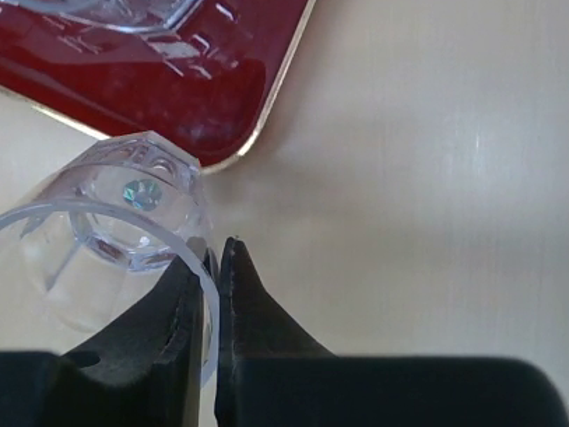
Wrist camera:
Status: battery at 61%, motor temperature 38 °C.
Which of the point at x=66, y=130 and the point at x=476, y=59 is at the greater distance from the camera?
the point at x=66, y=130
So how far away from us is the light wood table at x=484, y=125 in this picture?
0.211 meters
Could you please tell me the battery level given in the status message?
61%
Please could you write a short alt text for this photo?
A black gripper holds a clear cup near a dark red tray on a pale table.
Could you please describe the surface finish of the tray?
The tray has a glossy, reflective dark red surface with a thin gold-coloured rim.
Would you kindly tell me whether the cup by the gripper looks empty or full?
The clear cup by the gripper looks empty.
